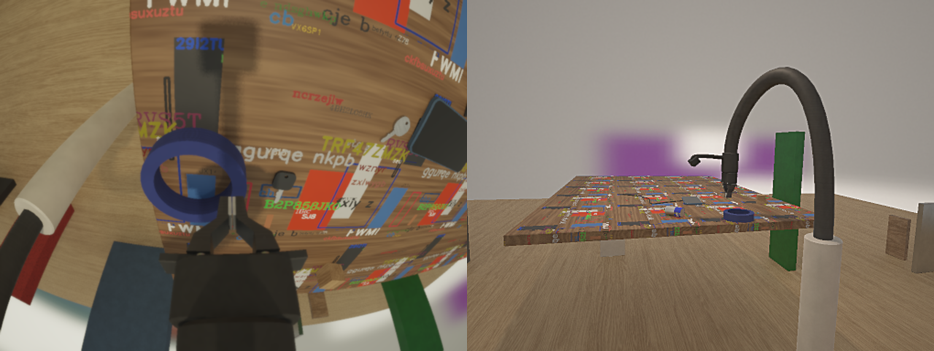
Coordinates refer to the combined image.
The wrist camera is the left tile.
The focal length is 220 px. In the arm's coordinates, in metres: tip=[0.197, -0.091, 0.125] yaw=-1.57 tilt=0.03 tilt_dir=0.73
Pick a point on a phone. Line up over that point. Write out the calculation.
Phone: pixel (440, 136)
Where the gripper would land: (231, 168)
Gap right in the image ≈ 0.248 m
Gap up in the image ≈ 0.037 m
Image right, in the arm's axes = (cos(yaw), sin(yaw)) = (cos(-1.57), sin(-1.57)) = (0.001, -1.000)
Image up, in the arm's axes = (-sin(yaw), cos(yaw)) = (1.000, 0.001)
Move = gap right × image right + gap up × image up = 0.248 × (0.001, -1.000) + 0.037 × (1.000, 0.001) = (0.037, -0.248) m
New position = tip + move = (0.197, -0.091) + (0.037, -0.248) = (0.234, -0.339) m
Distance to move = √(0.037² + (-0.248)²) = 0.251 m
Lined up already (within 0.02 m)? 0.251 ≥ 0.02, so no
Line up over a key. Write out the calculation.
Key: pixel (282, 183)
Where the gripper would land: (231, 168)
Gap right in the image ≈ 0.053 m
Gap up in the image ≈ -0.035 m
Image right, in the arm's axes = (cos(yaw), sin(yaw)) = (cos(-1.57), sin(-1.57)) = (0.001, -1.000)
Image up, in the arm's axes = (-sin(yaw), cos(yaw)) = (1.000, 0.001)
Move = gap right × image right + gap up × image up = 0.053 × (0.001, -1.000) + (-0.035) × (1.000, 0.001) = (-0.035, -0.053) m
New position = tip + move = (0.197, -0.091) + (-0.035, -0.053) = (0.162, -0.144) m
Distance to move = √((-0.035)² + (-0.053)²) = 0.064 m
Lined up already (within 0.02 m)? 0.064 ≥ 0.02, so no
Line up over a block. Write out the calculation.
Block: pixel (330, 276)
Where the gripper would land: (231, 168)
Gap right in the image ≈ 0.168 m
Gap up in the image ≈ -0.231 m
Image right, in the arm's axes = (cos(yaw), sin(yaw)) = (cos(-1.57), sin(-1.57)) = (0.001, -1.000)
Image up, in the arm's axes = (-sin(yaw), cos(yaw)) = (1.000, 0.001)
Move = gap right × image right + gap up × image up = 0.168 × (0.001, -1.000) + (-0.231) × (1.000, 0.001) = (-0.231, -0.168) m
New position = tip + move = (0.197, -0.091) + (-0.231, -0.168) = (-0.034, -0.259) m
Distance to move = √((-0.231)² + (-0.168)²) = 0.286 m
Lined up already (within 0.02 m)? 0.286 ≥ 0.02, so no
